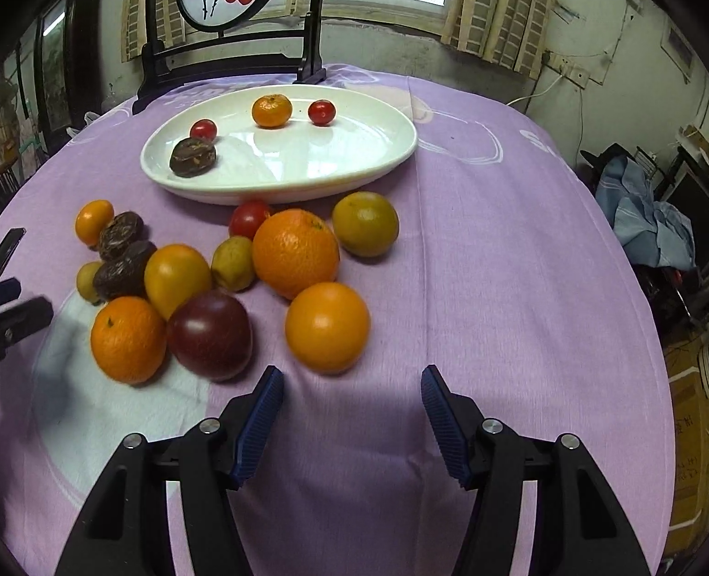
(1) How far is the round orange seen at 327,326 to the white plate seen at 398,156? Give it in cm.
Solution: about 14.0cm
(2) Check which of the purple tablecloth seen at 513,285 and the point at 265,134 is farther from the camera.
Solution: the point at 265,134
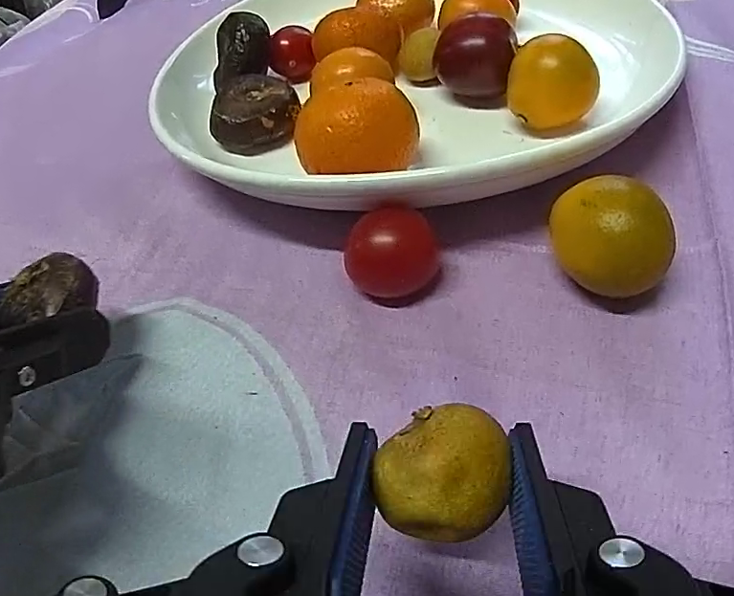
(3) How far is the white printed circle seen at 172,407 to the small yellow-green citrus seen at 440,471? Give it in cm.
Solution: about 11.2cm
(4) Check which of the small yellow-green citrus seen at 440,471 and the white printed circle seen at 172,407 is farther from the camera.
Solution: the white printed circle
